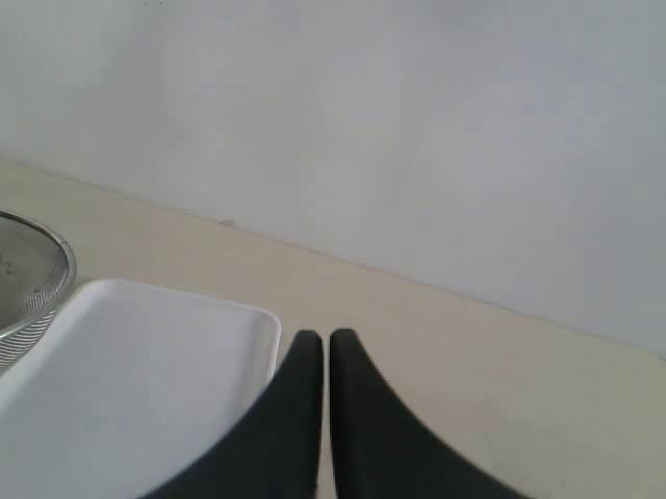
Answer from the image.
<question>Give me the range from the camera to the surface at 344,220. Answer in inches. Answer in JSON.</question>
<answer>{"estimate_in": 26.3}</answer>
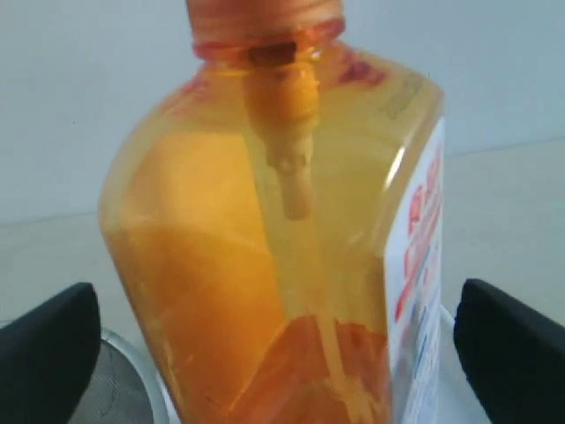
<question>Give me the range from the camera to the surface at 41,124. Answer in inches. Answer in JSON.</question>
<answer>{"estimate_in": 18.0}</answer>
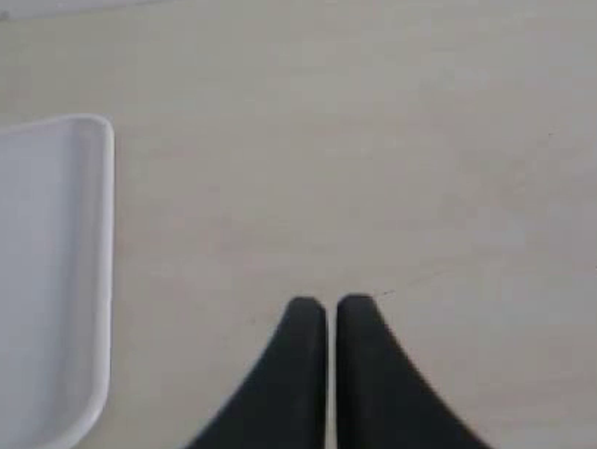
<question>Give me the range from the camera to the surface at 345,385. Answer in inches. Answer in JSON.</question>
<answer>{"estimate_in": 3.6}</answer>
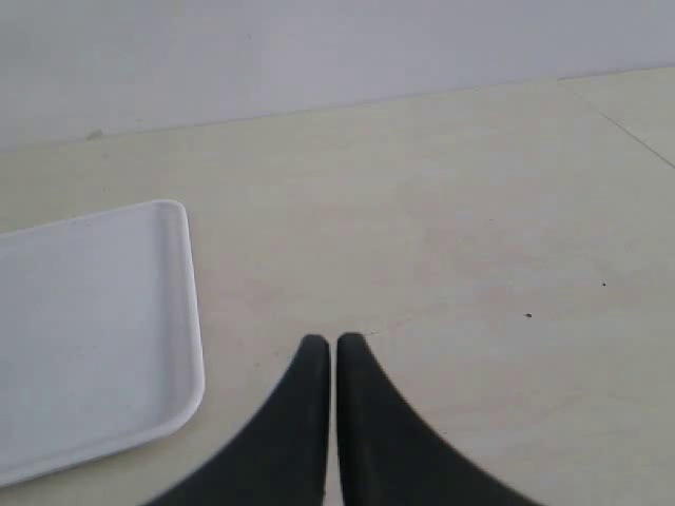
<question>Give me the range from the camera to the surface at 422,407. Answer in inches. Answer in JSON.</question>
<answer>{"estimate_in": 11.4}</answer>
